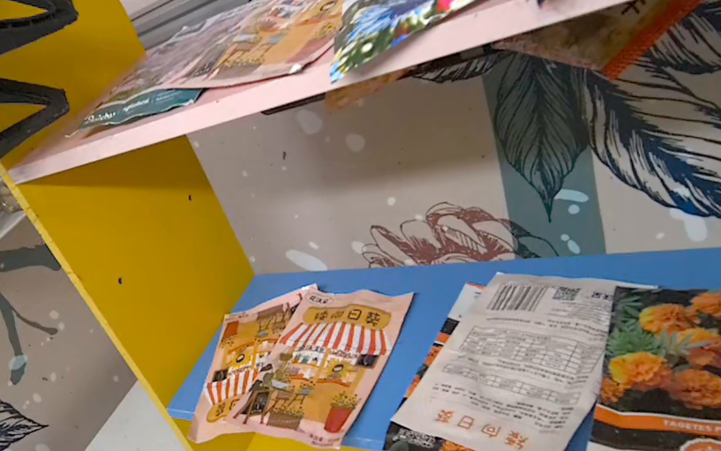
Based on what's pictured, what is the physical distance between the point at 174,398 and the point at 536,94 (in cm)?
45.1

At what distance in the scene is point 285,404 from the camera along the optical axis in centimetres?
49.3

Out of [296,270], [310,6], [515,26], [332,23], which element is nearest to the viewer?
[515,26]

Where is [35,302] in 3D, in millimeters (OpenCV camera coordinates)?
(-469, 99, 778)

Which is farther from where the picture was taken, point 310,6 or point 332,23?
point 310,6

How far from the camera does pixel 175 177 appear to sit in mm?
596

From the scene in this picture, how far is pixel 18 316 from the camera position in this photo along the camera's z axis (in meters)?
0.75

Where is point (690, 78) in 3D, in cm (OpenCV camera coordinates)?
(26.3, -10.8, 62.7)

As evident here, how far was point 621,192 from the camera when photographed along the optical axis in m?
0.69

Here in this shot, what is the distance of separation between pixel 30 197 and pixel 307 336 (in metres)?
0.28

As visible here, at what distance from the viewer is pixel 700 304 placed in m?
0.47

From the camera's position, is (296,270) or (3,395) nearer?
(3,395)

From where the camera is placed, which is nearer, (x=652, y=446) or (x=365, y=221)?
(x=652, y=446)

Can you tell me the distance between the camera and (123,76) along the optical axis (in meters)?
0.52

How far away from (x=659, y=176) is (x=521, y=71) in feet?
0.52

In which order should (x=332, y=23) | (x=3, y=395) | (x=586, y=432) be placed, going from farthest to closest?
(x=3, y=395) > (x=586, y=432) > (x=332, y=23)

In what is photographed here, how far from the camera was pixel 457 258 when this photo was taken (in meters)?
0.80

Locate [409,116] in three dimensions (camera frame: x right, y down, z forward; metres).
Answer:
(0.043, -0.108, 0.724)

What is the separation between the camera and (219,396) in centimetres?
53.7

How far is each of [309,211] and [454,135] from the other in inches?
8.45

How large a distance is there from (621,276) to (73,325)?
70.3 cm

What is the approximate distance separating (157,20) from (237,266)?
283mm

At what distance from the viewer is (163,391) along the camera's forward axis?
21.90 inches
